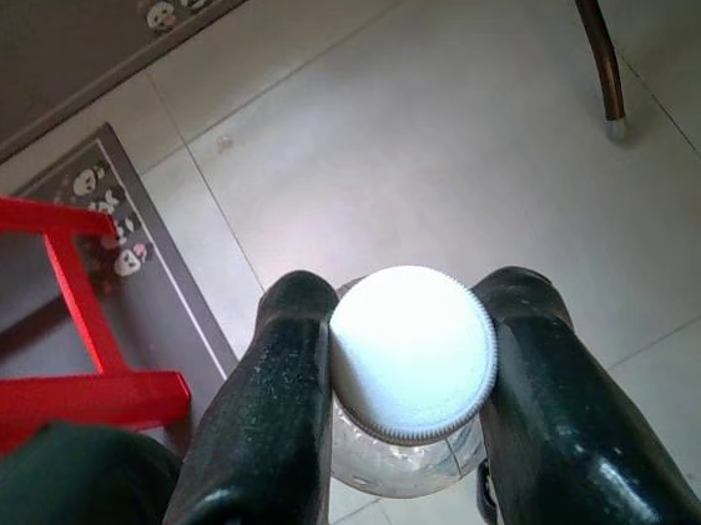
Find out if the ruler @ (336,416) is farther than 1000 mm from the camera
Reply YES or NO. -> I can't answer that: there isn't a ruler in the photo.
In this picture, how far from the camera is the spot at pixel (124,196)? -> Around 806 mm.
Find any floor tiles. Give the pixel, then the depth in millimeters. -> (465,151), 686 mm
